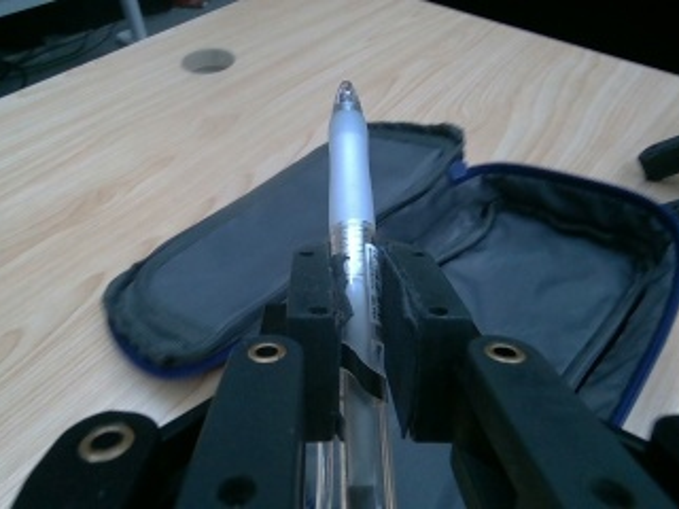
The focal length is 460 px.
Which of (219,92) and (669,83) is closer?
(219,92)

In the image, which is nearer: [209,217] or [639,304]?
[639,304]

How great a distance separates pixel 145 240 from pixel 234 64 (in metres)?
0.221

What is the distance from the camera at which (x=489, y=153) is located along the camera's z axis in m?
0.339

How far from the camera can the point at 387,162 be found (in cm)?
27.7

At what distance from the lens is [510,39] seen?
462 mm

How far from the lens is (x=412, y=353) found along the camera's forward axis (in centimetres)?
7.8

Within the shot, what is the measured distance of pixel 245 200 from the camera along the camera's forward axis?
0.275m

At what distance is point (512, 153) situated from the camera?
34.0 centimetres

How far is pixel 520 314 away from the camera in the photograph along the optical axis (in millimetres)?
236

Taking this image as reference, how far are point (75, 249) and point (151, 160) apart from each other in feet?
0.290

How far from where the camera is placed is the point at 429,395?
0.258 ft

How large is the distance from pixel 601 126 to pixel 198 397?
35.1 cm

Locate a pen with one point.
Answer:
[351,172]

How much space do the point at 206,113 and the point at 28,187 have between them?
5.51 inches

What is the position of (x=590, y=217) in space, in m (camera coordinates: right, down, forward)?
(0.135, -0.020, 0.256)

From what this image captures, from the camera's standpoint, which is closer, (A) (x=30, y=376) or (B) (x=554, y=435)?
(B) (x=554, y=435)

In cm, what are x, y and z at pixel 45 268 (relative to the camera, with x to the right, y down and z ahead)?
(-17.1, 0.8, 25.7)
